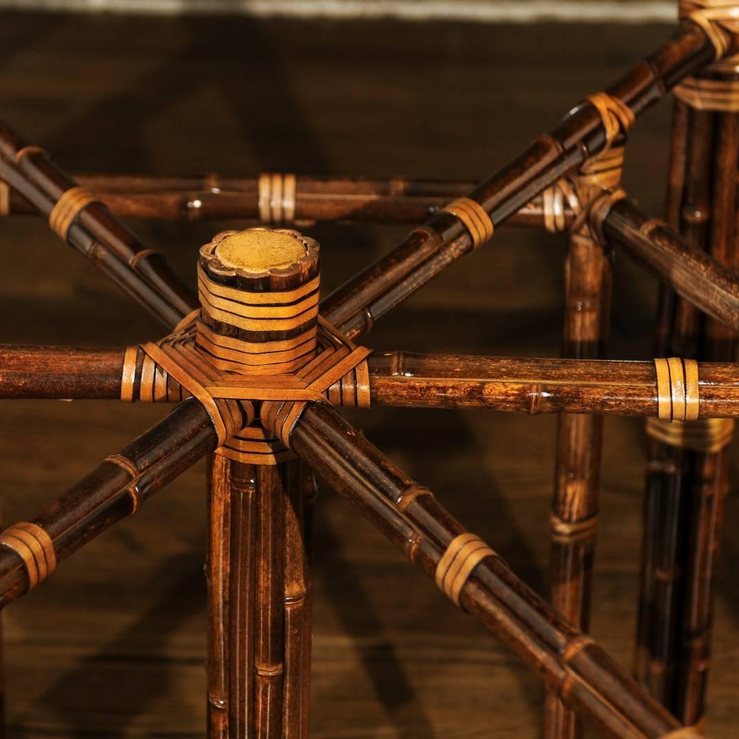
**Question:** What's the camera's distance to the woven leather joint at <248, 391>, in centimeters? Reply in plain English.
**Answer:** In this image, the depth of the woven leather joint at <248, 391> is roughly 150 cm.

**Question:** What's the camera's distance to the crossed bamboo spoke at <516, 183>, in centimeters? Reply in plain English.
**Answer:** In this image, the depth of the crossed bamboo spoke at <516, 183> is roughly 169 cm.

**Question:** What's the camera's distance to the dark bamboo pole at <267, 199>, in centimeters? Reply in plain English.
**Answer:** In this image, the depth of the dark bamboo pole at <267, 199> is roughly 183 cm.

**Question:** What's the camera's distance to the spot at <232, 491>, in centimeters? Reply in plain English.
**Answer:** In this image, the depth of the spot at <232, 491> is roughly 153 cm.

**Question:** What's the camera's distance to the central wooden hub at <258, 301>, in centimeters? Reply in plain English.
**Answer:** In this image, the depth of the central wooden hub at <258, 301> is roughly 148 cm.

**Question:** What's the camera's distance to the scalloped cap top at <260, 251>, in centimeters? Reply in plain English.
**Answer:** In this image, the depth of the scalloped cap top at <260, 251> is roughly 150 cm.

